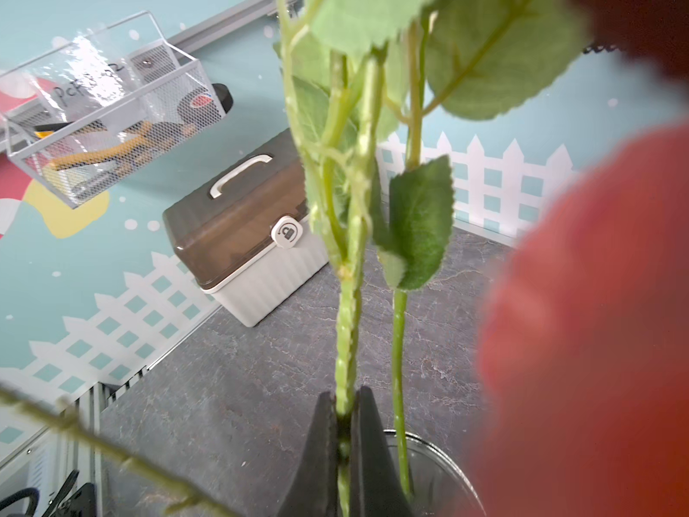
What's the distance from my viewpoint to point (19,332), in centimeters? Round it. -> 50
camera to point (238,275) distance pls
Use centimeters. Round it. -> 49
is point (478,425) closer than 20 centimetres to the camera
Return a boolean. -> False
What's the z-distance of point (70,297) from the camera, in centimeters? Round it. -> 53
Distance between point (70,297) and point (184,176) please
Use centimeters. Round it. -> 30
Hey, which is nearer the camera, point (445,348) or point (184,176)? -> point (445,348)
